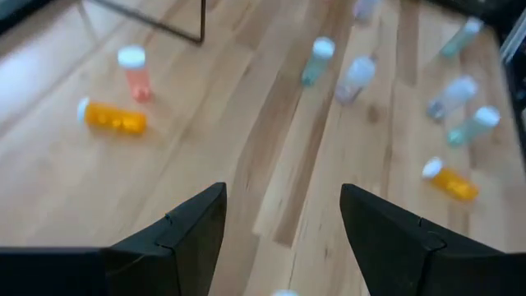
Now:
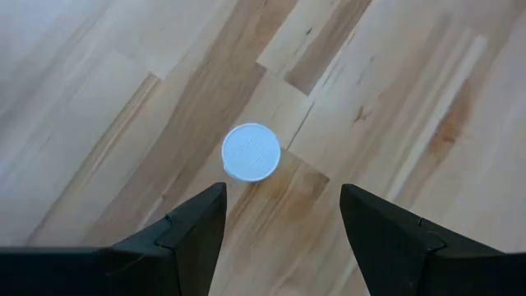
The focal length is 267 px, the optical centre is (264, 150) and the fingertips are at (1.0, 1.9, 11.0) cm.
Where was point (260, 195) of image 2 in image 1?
out of view
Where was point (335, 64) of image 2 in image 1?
[302, 220]
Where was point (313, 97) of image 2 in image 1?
[294, 248]
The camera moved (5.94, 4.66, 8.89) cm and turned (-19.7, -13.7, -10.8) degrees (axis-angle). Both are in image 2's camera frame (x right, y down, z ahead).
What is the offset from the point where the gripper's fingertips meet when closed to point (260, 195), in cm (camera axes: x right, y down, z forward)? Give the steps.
In image 1: out of view, so can't triangulate
Depth ≈ 17.9 cm
Right of the camera = (x − centre x) × depth ÷ focal length = (260 − 264) × 17.9 ÷ 267 = -0.3 cm
Down from the camera = (y − centre y) × depth ÷ focal length = (195 − 150) × 17.9 ÷ 267 = 3.0 cm
From the fingertips = (right, down, depth) − fingertips = (-0.3, 3.0, 17.9) − (1.0, 1.9, 11.0) = (-1.3, 1.1, 6.9) cm
Is that point where the fingertips would close? no
